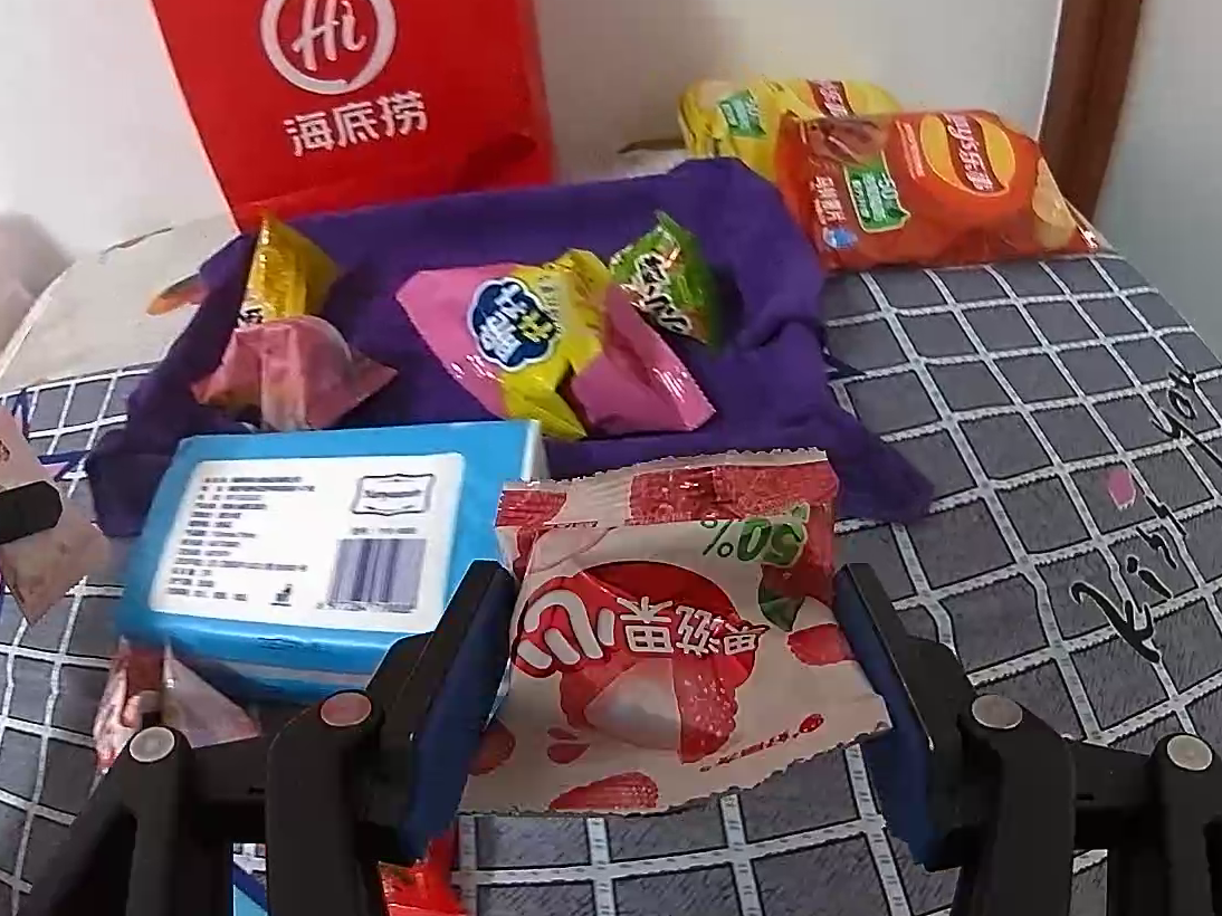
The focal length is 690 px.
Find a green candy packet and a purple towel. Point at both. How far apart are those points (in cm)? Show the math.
Green candy packet: pixel (660, 268), depth ~ 31.1 cm
Purple towel: pixel (766, 380), depth ~ 29.1 cm
Gap across the image ~ 6.9 cm
Depth gap = 31.1 - 29.1 = 2.0 cm
Total distance = sqrt(gap across the image**2 + depth gap**2) = sqrt(6.9**2 + 2.0**2) = 7.2 cm
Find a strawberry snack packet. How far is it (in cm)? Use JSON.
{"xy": [679, 657], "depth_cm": 9.5}
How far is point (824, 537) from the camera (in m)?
0.110
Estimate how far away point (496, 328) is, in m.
0.259
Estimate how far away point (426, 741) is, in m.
0.069
